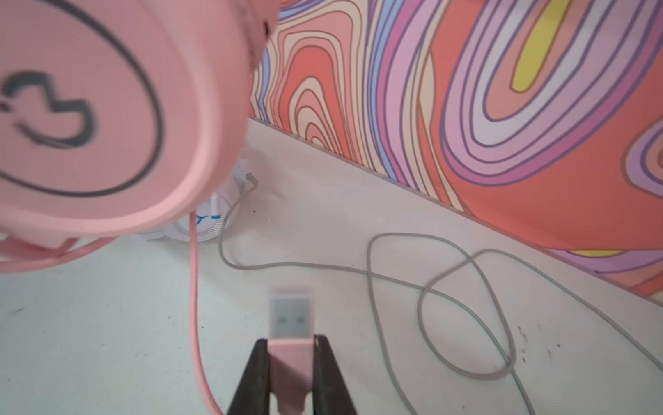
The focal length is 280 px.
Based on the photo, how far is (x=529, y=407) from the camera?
29.8 cm

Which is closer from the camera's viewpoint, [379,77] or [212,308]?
[212,308]

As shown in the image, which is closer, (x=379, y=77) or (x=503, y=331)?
(x=503, y=331)

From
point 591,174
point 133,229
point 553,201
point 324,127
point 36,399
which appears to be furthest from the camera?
point 324,127

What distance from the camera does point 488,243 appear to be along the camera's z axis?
450mm

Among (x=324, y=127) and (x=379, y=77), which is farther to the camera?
(x=324, y=127)

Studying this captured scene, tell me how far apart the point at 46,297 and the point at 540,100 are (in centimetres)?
62.5

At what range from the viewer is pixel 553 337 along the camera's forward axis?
36.2cm

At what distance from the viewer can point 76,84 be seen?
2.15 inches

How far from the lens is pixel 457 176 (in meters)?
0.49

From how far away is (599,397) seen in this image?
0.33 meters

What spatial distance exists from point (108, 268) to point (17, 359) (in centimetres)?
9.7

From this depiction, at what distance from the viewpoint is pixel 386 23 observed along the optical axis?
1.382 ft

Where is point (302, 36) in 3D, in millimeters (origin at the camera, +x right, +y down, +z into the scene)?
(-53, -286, 478)

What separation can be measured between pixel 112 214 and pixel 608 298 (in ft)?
1.83

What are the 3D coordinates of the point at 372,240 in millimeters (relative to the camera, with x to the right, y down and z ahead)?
(52, 41, 389)

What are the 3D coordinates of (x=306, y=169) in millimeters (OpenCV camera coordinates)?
(-48, -63, 480)

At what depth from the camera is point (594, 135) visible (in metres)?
0.40

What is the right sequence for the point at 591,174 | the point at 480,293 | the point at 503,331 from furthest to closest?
the point at 591,174, the point at 480,293, the point at 503,331

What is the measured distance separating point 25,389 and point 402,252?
40.8 centimetres

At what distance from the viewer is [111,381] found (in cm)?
22.1

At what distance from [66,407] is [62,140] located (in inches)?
10.39

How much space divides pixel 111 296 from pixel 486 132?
0.53 m
